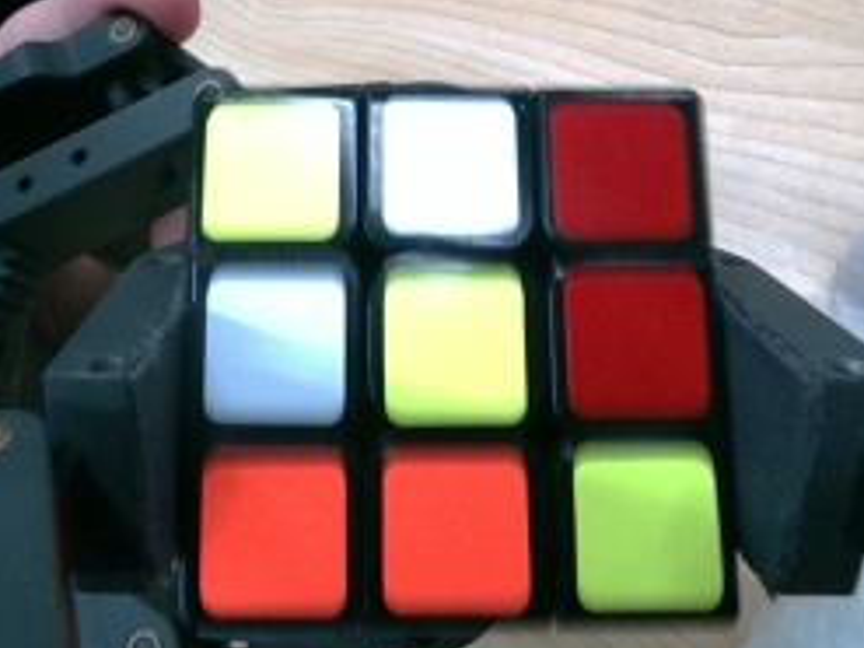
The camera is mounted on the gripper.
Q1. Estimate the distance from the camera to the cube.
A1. 8.0 cm

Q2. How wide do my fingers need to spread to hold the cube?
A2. 1.5 cm

